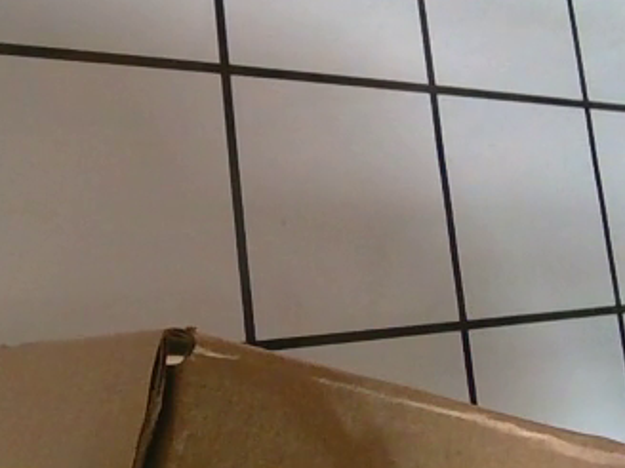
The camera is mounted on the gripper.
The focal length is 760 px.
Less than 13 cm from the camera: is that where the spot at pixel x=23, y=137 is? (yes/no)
No.

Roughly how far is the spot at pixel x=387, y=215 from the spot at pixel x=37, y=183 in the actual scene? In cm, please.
13.8 cm.

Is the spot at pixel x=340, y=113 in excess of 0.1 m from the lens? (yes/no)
Yes.

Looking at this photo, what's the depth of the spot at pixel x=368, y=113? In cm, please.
30.7 cm.

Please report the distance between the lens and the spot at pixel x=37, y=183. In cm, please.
22.6 cm.

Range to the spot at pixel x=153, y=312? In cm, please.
24.2 cm.

